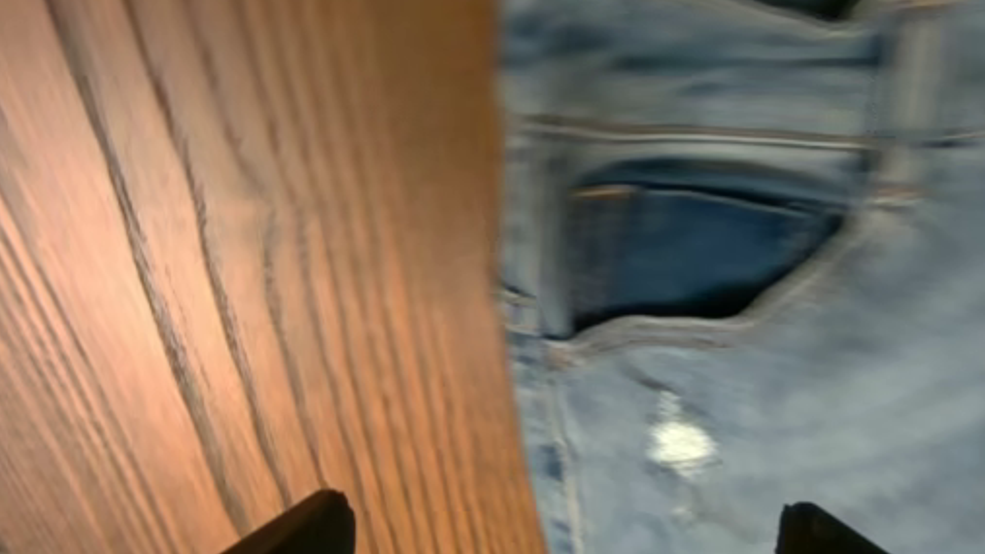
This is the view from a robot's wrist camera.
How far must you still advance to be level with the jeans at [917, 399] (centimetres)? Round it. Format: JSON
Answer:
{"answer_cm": 11}
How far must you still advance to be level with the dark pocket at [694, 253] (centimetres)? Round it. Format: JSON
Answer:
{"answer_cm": 10}
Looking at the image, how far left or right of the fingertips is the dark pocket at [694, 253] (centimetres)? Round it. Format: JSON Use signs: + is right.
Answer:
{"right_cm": 4}
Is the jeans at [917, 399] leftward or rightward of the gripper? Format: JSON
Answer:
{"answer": "right"}
